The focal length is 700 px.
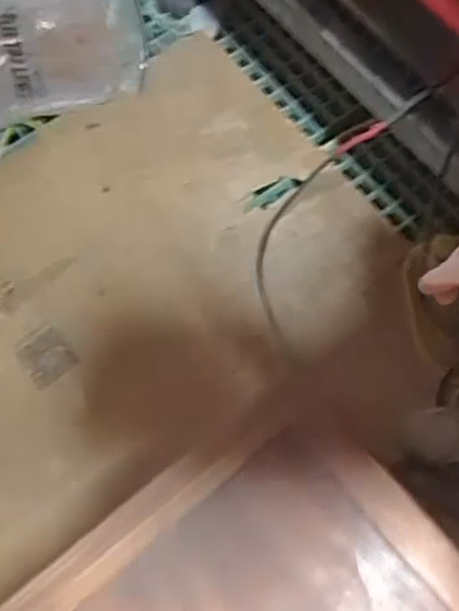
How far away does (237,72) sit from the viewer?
1.318m

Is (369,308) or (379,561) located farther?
(369,308)

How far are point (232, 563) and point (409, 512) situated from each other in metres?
0.125

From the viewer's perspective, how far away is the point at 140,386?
3.931 ft

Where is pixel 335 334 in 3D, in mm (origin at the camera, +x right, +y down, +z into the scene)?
(176, 48, 1149)

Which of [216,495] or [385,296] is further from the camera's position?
[385,296]

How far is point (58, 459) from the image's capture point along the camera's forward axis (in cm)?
106.2

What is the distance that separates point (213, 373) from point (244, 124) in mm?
461

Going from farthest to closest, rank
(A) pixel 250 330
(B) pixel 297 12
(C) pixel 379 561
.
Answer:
(A) pixel 250 330
(B) pixel 297 12
(C) pixel 379 561

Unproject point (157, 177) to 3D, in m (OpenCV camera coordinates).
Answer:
(-0.122, -0.220, 1.222)

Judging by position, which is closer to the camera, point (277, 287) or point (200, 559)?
point (200, 559)

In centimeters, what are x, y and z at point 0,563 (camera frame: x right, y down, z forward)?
(-32.6, 36.9, 102.9)

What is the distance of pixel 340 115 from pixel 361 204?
17.8 centimetres

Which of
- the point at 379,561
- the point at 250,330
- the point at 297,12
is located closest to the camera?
the point at 379,561

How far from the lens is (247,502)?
18.89 inches

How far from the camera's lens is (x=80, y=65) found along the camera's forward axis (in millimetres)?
1251

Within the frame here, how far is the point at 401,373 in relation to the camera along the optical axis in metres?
1.122

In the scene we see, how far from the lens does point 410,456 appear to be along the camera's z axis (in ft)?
3.465

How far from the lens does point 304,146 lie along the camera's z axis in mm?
1276

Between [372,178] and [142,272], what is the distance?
1.470ft

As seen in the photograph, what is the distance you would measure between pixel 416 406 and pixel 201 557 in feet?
2.320

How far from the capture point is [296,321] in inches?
45.19

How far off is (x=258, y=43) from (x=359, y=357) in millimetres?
633
